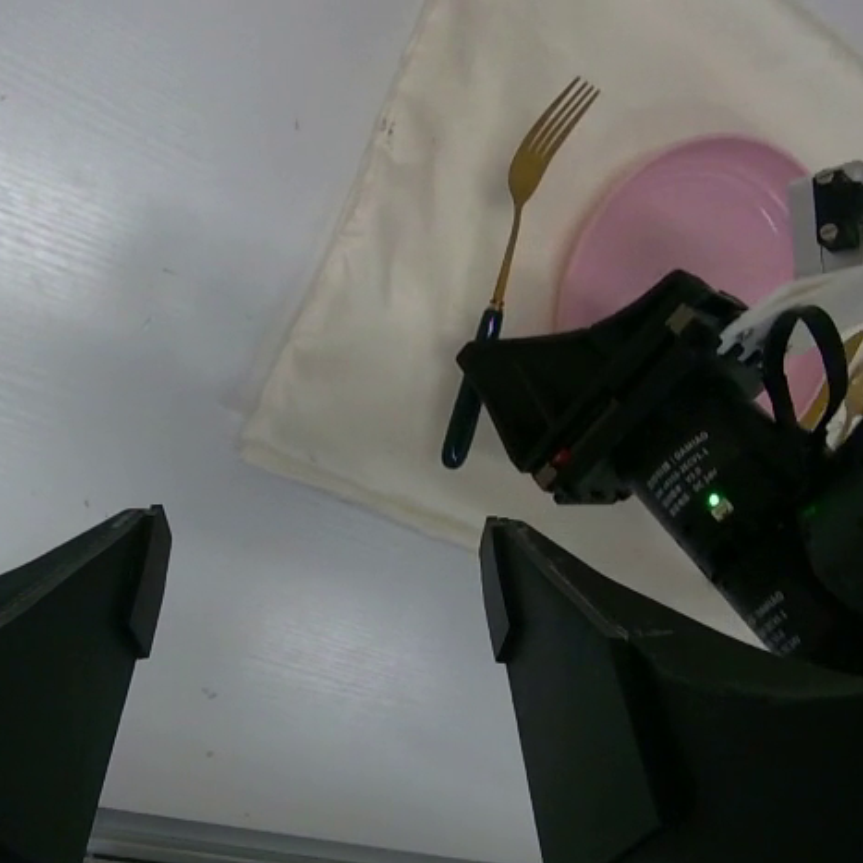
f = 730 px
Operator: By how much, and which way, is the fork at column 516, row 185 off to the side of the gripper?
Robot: 93 mm right
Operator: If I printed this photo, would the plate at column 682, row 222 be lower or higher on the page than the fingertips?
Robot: higher
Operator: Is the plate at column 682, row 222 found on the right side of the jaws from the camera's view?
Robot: yes
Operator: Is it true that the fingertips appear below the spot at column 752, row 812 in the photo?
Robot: no
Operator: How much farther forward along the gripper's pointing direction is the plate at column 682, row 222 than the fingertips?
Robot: 288 mm
